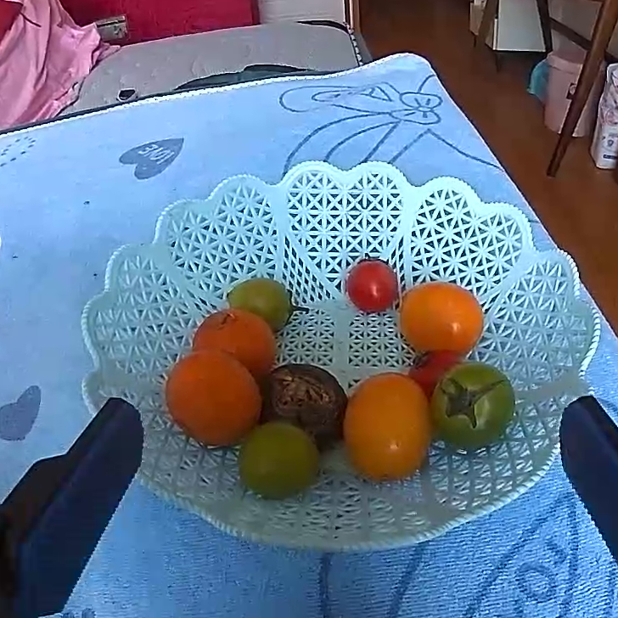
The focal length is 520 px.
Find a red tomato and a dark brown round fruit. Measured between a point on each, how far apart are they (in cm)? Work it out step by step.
Red tomato: pixel (373, 285), depth ≈ 27.1 cm
Dark brown round fruit: pixel (302, 396), depth ≈ 20.6 cm
Gap across the image ≈ 5.3 cm
Depth gap = 27.1 - 20.6 = 6.5 cm
Straight-line distance = sqrt(gap across the image^2 + depth gap^2) = sqrt(5.3^2 + 6.5^2) = 8.4 cm
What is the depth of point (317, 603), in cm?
16.1
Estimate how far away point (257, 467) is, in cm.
17.4
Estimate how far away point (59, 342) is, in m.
0.28
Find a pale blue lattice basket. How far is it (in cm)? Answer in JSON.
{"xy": [302, 232], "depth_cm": 29.9}
